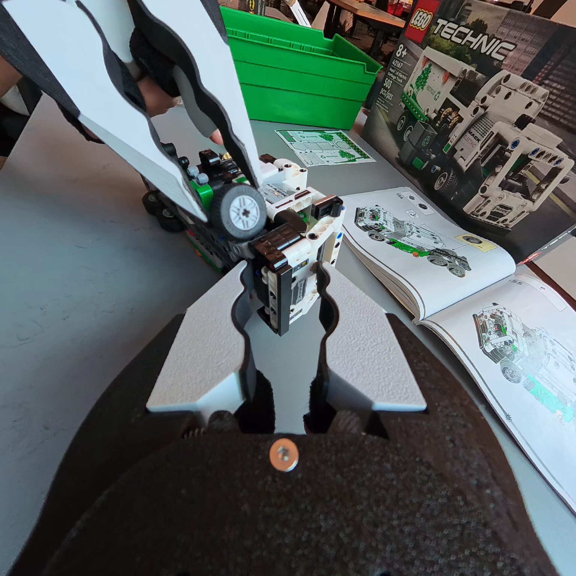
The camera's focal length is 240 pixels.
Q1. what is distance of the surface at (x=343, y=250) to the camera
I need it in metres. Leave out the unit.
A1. 0.272

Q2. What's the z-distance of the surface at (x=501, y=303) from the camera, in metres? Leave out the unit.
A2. 0.243

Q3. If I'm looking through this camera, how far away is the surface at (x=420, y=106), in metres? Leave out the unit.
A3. 0.362

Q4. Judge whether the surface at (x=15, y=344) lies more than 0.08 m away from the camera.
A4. yes

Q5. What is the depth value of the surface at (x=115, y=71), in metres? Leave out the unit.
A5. 0.111

